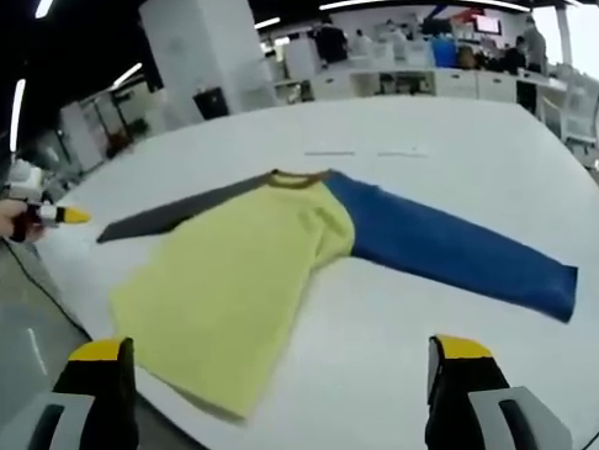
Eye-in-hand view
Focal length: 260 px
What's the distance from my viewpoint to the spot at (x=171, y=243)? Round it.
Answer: Roughly 0.42 m from the viewpoint.
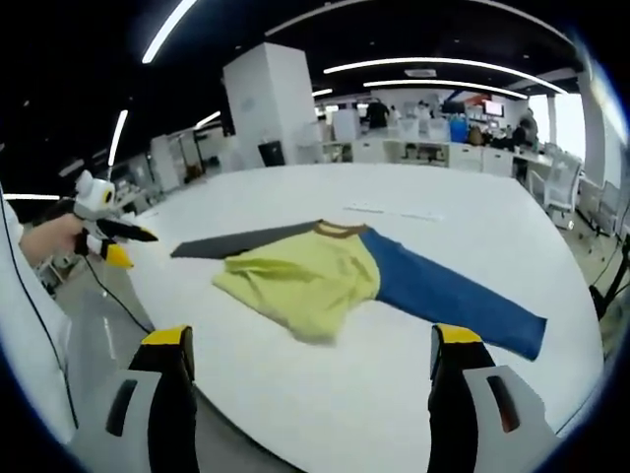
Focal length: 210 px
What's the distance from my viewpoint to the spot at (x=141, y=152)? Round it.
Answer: Roughly 3.90 m from the viewpoint.
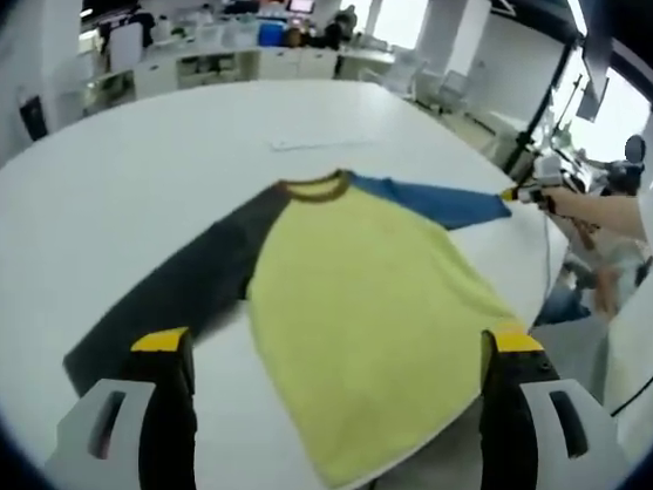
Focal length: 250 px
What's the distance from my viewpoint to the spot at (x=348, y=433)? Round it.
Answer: Roughly 0.20 m from the viewpoint.
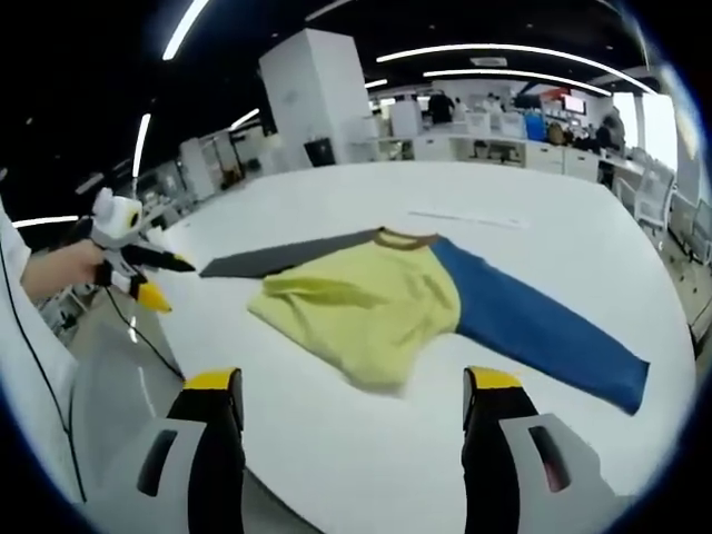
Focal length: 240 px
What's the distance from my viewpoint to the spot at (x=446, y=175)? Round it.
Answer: Roughly 0.77 m from the viewpoint.
